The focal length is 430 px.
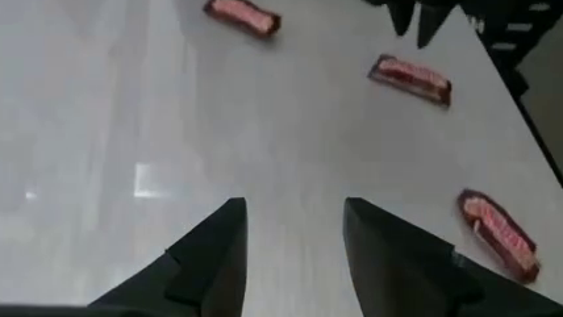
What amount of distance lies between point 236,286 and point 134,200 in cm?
30.7

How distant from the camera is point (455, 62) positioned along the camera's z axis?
0.544m

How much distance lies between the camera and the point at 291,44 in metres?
0.515

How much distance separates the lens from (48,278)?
319 millimetres

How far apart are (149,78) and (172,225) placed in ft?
0.569

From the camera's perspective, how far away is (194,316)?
55 mm

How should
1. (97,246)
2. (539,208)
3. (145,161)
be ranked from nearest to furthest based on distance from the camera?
(97,246), (145,161), (539,208)

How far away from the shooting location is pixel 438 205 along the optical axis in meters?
0.420

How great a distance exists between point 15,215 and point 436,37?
0.525 metres

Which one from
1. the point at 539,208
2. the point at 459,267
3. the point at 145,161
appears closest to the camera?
the point at 459,267

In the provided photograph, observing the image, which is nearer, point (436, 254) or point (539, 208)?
point (436, 254)

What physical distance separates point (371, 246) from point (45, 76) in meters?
0.436

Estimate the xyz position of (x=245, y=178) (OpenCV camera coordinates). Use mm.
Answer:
(-35, 18, 400)

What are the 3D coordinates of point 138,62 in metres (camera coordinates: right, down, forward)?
(-0.156, -0.105, 0.456)

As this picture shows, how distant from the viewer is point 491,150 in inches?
18.54

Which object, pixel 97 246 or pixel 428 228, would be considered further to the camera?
pixel 428 228

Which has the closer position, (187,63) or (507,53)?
(187,63)

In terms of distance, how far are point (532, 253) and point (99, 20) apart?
504mm

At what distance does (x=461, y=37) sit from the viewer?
577 mm

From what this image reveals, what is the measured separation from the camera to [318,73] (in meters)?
0.495

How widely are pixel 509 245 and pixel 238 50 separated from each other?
0.339 meters

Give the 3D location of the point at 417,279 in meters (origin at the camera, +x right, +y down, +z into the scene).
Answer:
(0.022, 0.020, 0.070)

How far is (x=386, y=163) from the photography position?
438 mm
